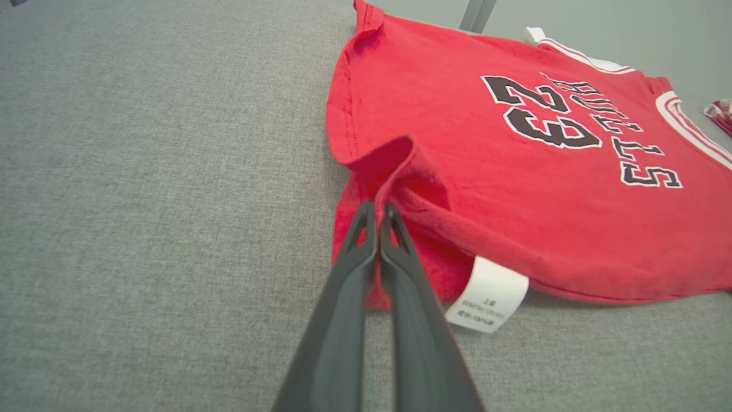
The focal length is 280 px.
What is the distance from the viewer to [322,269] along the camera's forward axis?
0.130m

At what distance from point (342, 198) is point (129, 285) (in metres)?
0.099

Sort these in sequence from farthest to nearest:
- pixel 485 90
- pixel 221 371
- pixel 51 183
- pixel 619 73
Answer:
pixel 619 73
pixel 485 90
pixel 51 183
pixel 221 371

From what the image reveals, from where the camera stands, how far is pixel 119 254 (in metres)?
0.118

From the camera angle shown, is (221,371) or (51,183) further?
(51,183)

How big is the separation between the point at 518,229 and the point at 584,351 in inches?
2.61

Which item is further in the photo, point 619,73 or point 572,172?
point 619,73

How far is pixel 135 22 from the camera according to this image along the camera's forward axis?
225 millimetres

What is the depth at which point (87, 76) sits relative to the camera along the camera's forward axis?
174 millimetres

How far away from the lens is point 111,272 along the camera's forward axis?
0.373 ft

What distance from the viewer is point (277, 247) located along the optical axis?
0.432 ft

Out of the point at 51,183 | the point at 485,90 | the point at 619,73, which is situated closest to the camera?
the point at 51,183

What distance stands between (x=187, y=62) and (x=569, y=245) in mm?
277

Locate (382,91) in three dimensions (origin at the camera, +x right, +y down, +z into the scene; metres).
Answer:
(0.013, -0.077, 0.204)

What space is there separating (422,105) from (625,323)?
179 mm

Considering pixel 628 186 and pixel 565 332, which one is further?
pixel 628 186

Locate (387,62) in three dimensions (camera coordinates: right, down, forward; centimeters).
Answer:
(1.9, -11.0, 22.8)

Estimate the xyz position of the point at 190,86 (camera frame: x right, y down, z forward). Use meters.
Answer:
(-0.114, -0.072, 0.181)

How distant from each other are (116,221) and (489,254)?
168mm

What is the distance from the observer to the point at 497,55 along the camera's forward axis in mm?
291

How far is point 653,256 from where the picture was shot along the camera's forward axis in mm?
166

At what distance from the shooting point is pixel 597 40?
2.179 feet

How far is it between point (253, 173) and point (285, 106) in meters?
0.058
